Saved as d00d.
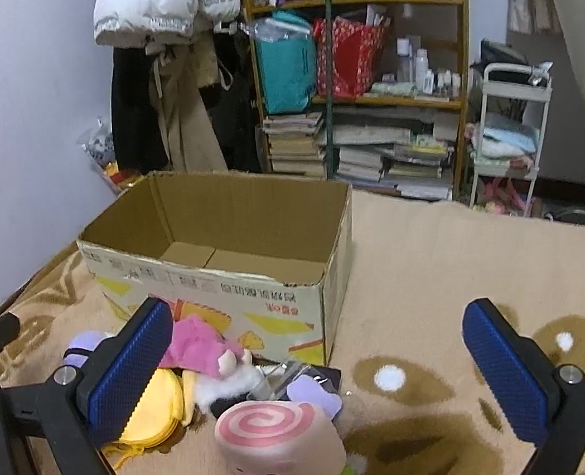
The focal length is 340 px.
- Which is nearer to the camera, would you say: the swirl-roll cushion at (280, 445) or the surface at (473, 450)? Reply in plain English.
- The swirl-roll cushion at (280, 445) and the surface at (473, 450) differ in depth, and the closer of them is the swirl-roll cushion at (280, 445).
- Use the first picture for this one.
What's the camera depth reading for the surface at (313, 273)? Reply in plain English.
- The distance from the camera to the surface at (313, 273) is 38.8 centimeters.
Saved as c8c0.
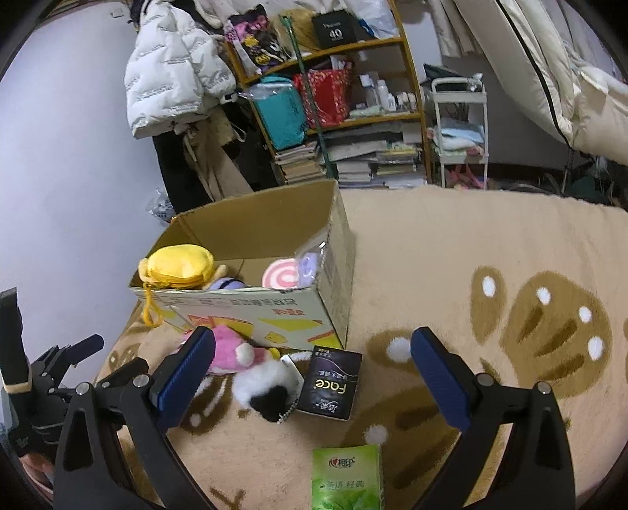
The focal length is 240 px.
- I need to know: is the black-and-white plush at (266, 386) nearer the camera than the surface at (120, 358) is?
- yes
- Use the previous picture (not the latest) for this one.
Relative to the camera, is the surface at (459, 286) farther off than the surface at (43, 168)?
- no
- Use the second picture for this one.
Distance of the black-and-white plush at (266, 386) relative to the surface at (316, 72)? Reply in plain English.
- The distance from the surface at (316, 72) to the black-and-white plush at (266, 386) is 99.8 centimeters.
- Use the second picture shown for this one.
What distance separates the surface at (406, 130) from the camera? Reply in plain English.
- The surface at (406, 130) sits 87.5 centimeters from the camera.
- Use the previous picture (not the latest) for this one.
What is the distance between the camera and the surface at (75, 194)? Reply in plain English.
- The depth of the surface at (75, 194) is 113.9 centimeters.
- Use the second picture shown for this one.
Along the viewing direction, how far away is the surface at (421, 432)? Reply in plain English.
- The surface at (421, 432) is at a depth of 15.1 centimeters.
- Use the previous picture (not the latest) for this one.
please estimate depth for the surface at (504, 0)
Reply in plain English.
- The camera depth at the surface at (504, 0) is 82.0 centimeters.
